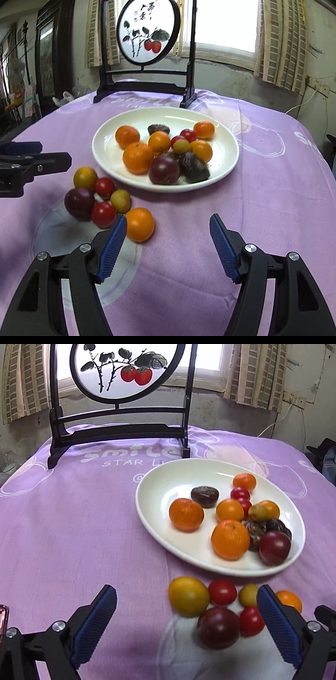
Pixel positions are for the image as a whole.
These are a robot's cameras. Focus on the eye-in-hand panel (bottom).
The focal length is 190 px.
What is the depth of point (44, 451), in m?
0.390
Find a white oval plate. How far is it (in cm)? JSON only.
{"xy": [158, 488], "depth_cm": 28.7}
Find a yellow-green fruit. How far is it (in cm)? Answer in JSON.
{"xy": [188, 596], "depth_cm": 16.2}
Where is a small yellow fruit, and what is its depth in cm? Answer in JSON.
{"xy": [248, 595], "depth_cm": 17.7}
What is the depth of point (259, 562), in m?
0.222
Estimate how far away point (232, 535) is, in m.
0.200
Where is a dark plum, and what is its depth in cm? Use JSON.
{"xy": [218, 628], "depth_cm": 14.1}
